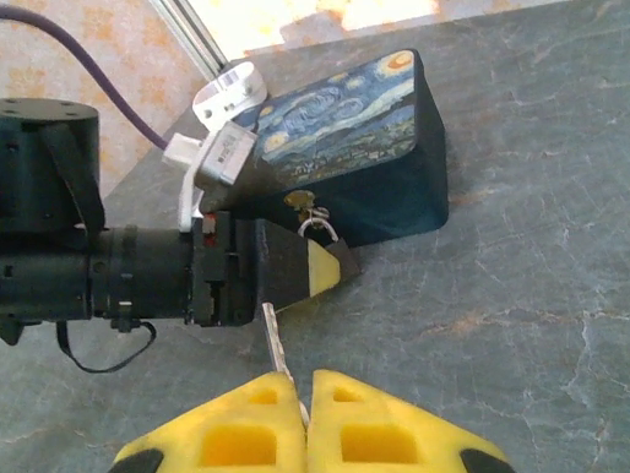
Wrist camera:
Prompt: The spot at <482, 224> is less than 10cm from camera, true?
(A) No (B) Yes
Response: A

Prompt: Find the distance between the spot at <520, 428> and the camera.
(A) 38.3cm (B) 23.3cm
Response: B

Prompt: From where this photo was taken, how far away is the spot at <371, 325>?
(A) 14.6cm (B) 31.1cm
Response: B

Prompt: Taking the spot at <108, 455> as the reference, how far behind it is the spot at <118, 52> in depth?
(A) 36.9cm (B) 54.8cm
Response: A

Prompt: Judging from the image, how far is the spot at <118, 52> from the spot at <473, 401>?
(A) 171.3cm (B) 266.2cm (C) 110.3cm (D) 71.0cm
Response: D

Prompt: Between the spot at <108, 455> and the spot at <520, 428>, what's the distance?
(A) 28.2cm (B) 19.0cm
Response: A

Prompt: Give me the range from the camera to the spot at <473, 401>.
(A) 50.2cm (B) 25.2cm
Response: B

